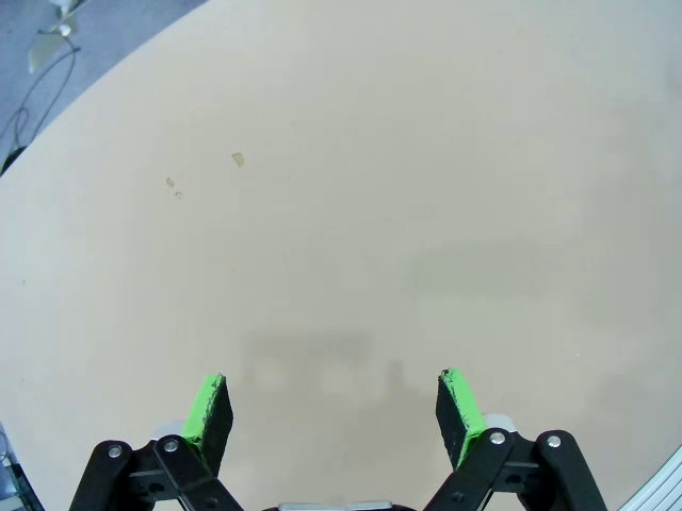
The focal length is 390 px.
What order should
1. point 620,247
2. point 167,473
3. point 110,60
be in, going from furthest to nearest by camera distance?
1. point 110,60
2. point 620,247
3. point 167,473

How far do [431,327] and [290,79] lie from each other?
0.24 metres

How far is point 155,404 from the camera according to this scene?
273 millimetres

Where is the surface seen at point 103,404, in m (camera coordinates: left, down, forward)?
(0.196, 0.120, 0.276)

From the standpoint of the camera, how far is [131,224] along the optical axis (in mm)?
305

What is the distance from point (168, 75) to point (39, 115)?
1.74m

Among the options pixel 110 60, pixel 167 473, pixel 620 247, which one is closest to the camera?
pixel 167 473

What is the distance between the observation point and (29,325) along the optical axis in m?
0.30

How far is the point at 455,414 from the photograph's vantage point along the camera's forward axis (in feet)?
0.36

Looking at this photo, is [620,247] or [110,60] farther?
[110,60]

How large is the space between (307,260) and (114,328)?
0.575 feet

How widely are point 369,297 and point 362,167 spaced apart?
10.0cm

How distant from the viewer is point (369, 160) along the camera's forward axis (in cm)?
29.3

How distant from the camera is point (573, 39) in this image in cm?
27.1

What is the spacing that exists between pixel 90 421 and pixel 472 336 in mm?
324

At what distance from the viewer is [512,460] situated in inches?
3.37

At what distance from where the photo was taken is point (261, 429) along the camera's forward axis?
0.864 ft

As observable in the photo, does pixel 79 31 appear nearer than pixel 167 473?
No

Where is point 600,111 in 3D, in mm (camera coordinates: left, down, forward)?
(-232, -133, 260)

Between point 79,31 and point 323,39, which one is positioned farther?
point 79,31

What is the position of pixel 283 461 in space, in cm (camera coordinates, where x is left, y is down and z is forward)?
(3.6, 14.5, 25.7)

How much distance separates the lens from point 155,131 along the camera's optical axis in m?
0.32
